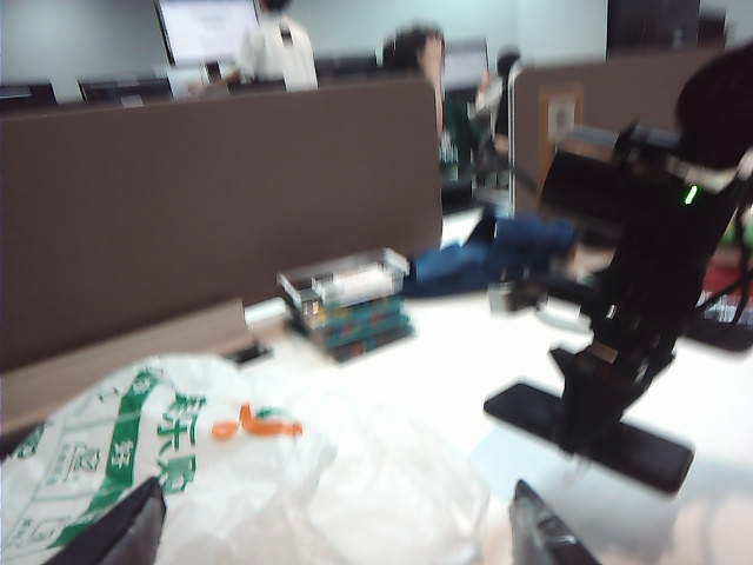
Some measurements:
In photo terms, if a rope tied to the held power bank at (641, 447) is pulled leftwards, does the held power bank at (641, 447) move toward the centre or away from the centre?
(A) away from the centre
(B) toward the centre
B
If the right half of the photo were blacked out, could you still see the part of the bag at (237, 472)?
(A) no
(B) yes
B
